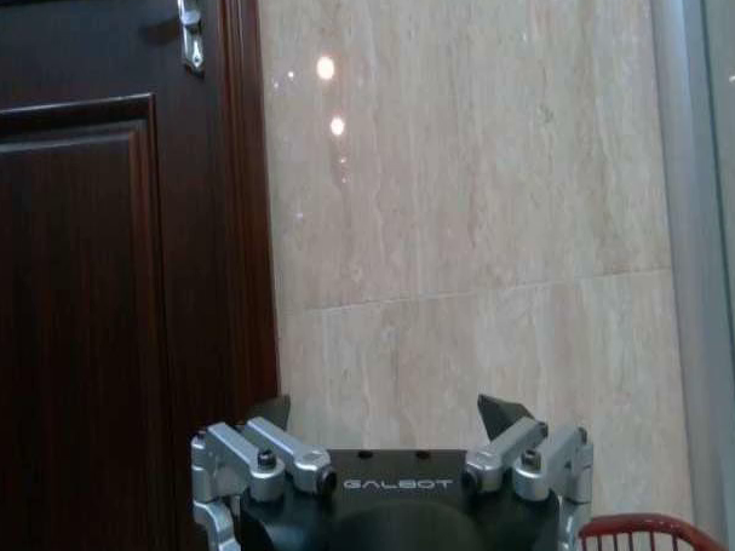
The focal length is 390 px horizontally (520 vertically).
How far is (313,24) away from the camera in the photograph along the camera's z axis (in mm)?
501

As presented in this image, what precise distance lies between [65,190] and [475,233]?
1.987 feet

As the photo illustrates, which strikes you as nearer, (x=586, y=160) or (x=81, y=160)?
(x=586, y=160)

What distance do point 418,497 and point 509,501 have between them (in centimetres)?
3.1

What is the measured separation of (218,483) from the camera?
0.153m

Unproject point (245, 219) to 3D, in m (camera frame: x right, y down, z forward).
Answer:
(-0.148, -0.051, 0.477)

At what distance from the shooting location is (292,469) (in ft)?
0.432

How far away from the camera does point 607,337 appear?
19.22 inches

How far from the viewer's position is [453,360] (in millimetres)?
489

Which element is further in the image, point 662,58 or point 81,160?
point 81,160

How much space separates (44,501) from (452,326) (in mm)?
633

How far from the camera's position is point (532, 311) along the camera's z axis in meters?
0.491

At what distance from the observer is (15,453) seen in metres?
0.582

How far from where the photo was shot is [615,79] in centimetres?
49.8

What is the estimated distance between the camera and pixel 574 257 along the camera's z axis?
0.492 metres

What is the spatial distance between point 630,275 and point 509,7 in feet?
0.974

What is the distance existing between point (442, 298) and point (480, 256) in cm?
6.2

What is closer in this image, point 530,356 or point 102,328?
point 530,356

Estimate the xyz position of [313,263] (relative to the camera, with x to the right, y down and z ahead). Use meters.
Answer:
(-0.068, -0.011, 0.494)

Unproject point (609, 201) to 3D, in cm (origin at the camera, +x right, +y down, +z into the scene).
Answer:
(30.6, -7.0, 49.4)

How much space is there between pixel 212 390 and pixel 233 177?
0.829 feet
